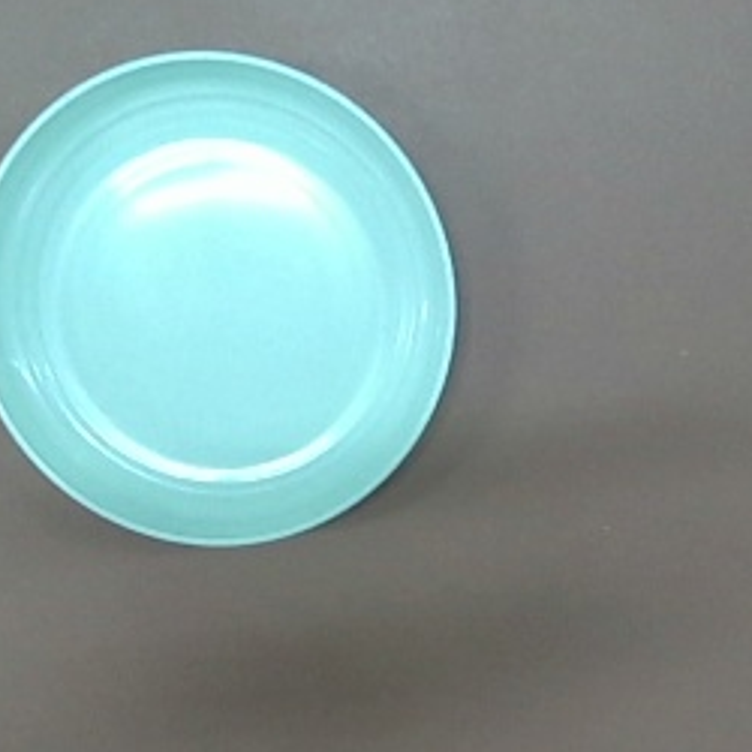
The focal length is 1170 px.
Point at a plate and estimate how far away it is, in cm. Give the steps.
Location: (212, 278)
Edges: (212, 52), (212, 542)
Span in the image = 542 - 52 = 490 px
Actual span: about 19.7 cm
Distance from the camera = focal length * actual span / span in the image = 1170 * 19.7 / 490 = 47.0 cm
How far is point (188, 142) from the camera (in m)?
0.473
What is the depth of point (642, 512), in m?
0.521
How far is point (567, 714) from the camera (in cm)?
54.4
